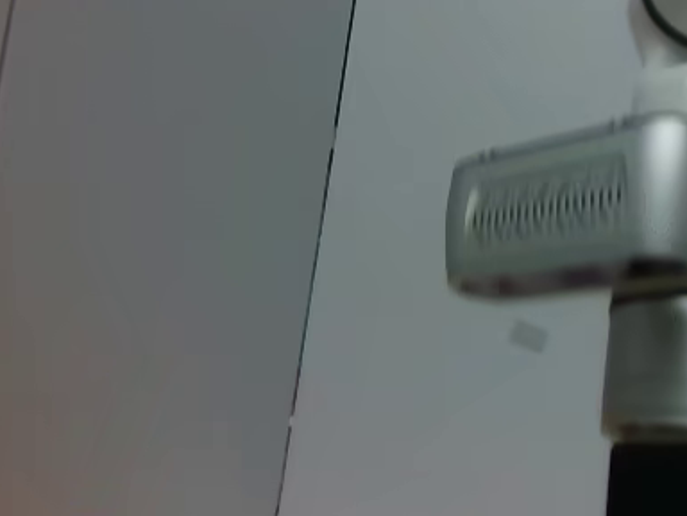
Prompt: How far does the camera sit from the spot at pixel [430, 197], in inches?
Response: Maybe 37.4 in.

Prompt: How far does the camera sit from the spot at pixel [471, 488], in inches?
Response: Maybe 35.8 in.

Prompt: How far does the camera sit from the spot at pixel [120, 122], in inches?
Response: Maybe 28.0 in.

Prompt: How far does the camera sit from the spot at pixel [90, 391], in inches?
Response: Maybe 28.1 in.

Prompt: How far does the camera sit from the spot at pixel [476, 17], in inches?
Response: Maybe 37.6 in.

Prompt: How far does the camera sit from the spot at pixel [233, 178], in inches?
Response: Maybe 33.1 in.

